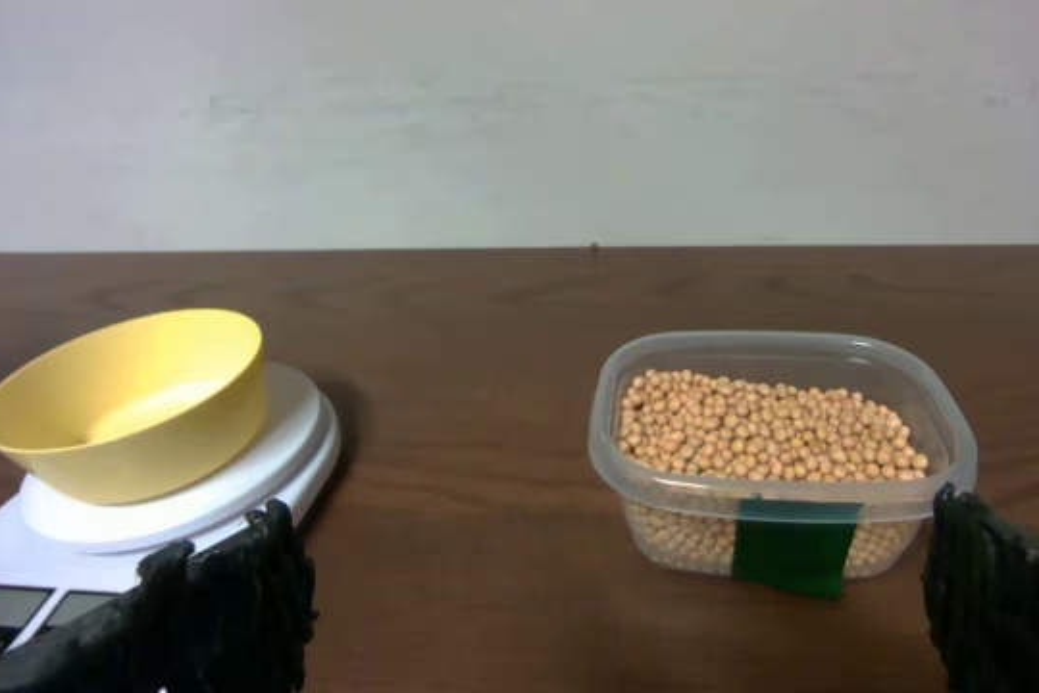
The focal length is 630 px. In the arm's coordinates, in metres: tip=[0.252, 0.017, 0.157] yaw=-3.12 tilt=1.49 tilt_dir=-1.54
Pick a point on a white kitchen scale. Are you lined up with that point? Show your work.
White kitchen scale: pixel (74, 545)
Going straight down, the gripper lands: below the picture
Error right in the picture ≈ -0.254 m
Error up in the picture ≈ 0.137 m
Picture right, in the arm's axes = (cos(yaw), sin(yaw)) = (cos(-3.12), sin(-3.12)) = (-1.000, -0.022)
Picture up, in the arm's axes = (-sin(yaw), cos(yaw)) = (0.022, -1.000)
Move = error right × picture right + error up × picture up = -0.254 × (-1.000, -0.022) + 0.137 × (0.022, -1.000) = (0.257, -0.131) m
Target = tip + move = (0.252, 0.017) + (0.257, -0.131) = (0.509, -0.114) m
Distance to move = √(0.257² + (-0.131)²) = 0.288 m
Lined up (within 0.02 m)? 0.288 ≥ 0.02, so no
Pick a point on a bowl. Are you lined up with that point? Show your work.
Bowl: pixel (133, 407)
Going straight down, the gripper lands: below the picture
Error right in the picture ≈ -0.268 m
Error up in the picture ≈ 0.215 m
Picture right, in the arm's axes = (cos(yaw), sin(yaw)) = (cos(-3.12), sin(-3.12)) = (-1.000, -0.022)
Picture up, in the arm's axes = (-sin(yaw), cos(yaw)) = (0.022, -1.000)
Move = error right × picture right + error up × picture up = -0.268 × (-1.000, -0.022) + 0.215 × (0.022, -1.000) = (0.273, -0.209) m
Target = tip + move = (0.252, 0.017) + (0.273, -0.209) = (0.525, -0.192) m
Distance to move = √(0.273² + (-0.209)²) = 0.344 m
Lined up (within 0.02 m)? 0.344 ≥ 0.02, so no
